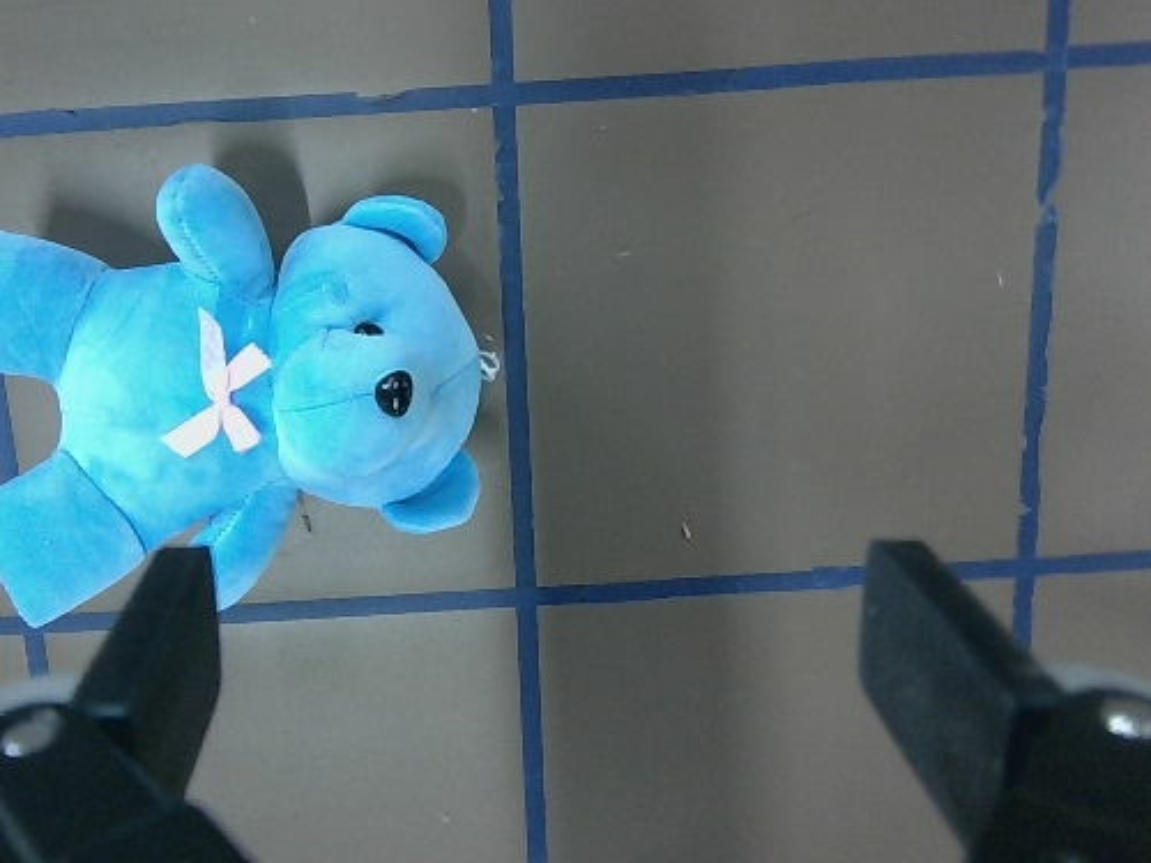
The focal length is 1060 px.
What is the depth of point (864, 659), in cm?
14.3
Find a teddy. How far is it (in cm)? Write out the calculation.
Location: (249, 390)
Endpoints: (154, 204), (271, 560)
Apparent size = sqrt((271 - 154)^2 + (560 - 204)^2) = 375 px
Actual size: about 15.3 cm
Distance = focal length * actual size / apparent size = 1060 * 15.3 / 375 = 43.2 cm
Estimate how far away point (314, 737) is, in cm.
50.6
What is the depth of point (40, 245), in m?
0.434
